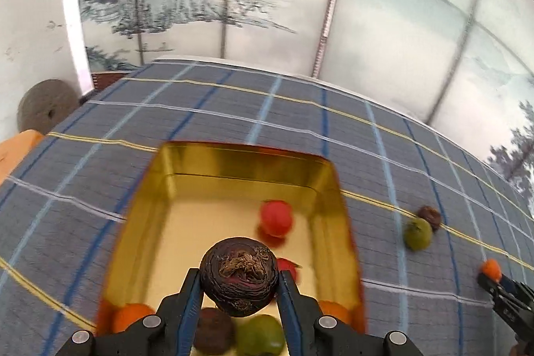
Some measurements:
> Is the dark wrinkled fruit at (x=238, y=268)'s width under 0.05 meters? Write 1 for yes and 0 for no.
1
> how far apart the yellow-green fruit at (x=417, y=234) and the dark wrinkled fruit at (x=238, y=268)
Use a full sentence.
distance from the yellow-green fruit at (x=417, y=234) to the dark wrinkled fruit at (x=238, y=268) is roughly 0.226 meters
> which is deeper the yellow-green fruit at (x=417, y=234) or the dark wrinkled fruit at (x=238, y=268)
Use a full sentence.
Between the yellow-green fruit at (x=417, y=234) and the dark wrinkled fruit at (x=238, y=268), the more distant from the lens is the yellow-green fruit.
